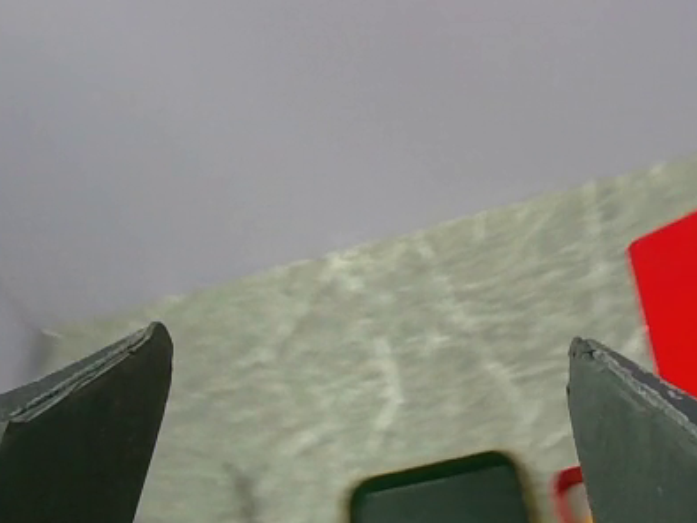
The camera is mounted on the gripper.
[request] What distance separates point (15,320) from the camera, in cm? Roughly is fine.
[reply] 97 centimetres
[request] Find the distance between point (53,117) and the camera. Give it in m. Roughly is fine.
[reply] 0.80 metres
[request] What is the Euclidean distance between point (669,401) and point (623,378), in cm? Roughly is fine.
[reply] 1 centimetre
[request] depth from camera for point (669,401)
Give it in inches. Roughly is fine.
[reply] 4 inches
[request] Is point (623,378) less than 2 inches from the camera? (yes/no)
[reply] no
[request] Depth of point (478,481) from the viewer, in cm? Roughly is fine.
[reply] 67 centimetres
